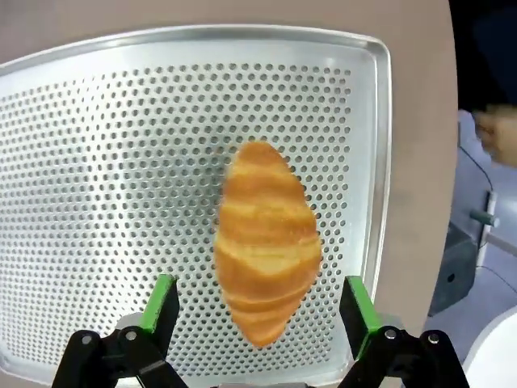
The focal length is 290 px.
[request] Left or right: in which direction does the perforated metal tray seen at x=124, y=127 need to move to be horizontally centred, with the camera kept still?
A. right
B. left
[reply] A. right
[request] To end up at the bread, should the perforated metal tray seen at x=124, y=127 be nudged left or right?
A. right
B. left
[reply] A. right
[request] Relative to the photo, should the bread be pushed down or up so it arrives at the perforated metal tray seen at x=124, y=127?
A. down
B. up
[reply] B. up
